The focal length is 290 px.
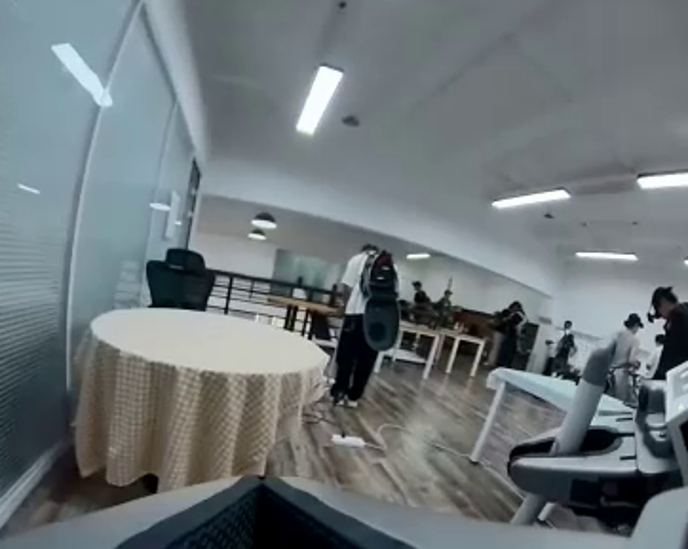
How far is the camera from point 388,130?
417.7 centimetres

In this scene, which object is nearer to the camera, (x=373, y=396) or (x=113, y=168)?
(x=113, y=168)

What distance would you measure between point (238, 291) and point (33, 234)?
410.8 centimetres

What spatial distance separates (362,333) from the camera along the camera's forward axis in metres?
2.515

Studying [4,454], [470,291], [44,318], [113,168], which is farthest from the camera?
[470,291]

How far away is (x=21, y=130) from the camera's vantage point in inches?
20.25

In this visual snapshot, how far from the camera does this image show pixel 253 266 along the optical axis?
5.175m

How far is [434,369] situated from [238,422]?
16.771 feet

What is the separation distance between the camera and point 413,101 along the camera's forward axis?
356.2 cm

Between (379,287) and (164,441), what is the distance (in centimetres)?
190.7

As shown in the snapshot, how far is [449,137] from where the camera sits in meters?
4.150

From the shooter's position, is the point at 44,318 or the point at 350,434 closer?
the point at 44,318

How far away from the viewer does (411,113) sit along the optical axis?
12.416 ft

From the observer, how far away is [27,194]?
59.3cm

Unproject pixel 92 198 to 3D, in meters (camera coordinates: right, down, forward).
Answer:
(-1.123, -0.424, 1.022)

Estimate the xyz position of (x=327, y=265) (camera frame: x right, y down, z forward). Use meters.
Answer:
(-0.287, -0.178, 5.388)

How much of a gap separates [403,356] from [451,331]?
3.125 feet

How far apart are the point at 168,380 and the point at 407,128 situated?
14.414 feet

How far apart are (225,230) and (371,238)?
105.57 inches

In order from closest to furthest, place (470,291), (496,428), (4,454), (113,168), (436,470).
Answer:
(4,454), (113,168), (436,470), (496,428), (470,291)

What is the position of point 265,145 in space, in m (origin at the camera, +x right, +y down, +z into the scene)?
(-1.067, -1.949, 4.120)

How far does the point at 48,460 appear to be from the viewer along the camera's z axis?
25.54 inches

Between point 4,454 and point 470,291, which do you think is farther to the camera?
point 470,291
